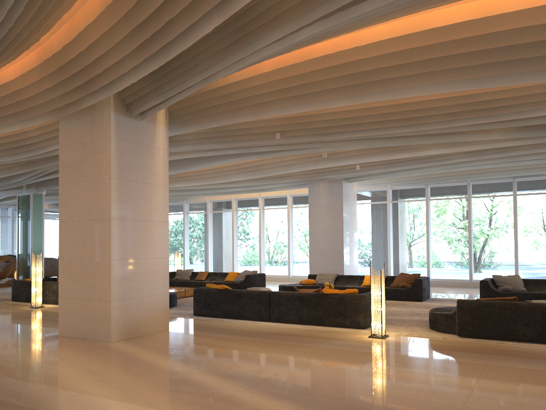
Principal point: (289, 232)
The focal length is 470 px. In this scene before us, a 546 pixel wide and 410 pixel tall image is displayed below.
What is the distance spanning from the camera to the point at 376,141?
966 centimetres

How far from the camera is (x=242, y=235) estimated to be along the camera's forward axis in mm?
20385

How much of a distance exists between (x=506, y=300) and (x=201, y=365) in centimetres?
450

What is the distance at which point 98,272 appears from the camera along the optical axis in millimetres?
7318

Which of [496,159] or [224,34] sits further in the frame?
[496,159]

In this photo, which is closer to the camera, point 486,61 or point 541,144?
point 486,61

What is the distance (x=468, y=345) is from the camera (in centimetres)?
671

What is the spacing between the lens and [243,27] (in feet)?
16.4

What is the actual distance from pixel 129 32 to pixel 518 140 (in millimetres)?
8030

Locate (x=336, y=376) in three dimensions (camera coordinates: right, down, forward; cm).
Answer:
(52, 158, 517)

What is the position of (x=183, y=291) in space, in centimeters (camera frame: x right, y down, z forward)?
(-296, 165, 1317)

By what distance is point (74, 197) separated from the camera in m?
7.64

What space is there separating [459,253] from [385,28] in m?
11.8

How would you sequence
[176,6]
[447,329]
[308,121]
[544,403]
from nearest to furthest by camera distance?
[544,403] < [176,6] < [447,329] < [308,121]

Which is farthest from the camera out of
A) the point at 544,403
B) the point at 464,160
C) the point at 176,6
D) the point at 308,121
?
the point at 464,160

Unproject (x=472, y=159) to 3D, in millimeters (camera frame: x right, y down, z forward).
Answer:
(4526, -1792, 11709)

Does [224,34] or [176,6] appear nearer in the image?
[176,6]

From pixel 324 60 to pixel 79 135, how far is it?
4119 millimetres

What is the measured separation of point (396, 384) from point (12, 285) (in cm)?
1173

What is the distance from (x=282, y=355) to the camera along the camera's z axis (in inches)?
245

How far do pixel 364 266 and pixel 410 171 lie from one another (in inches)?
202

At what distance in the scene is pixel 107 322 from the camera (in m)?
7.20

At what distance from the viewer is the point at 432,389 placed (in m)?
4.66
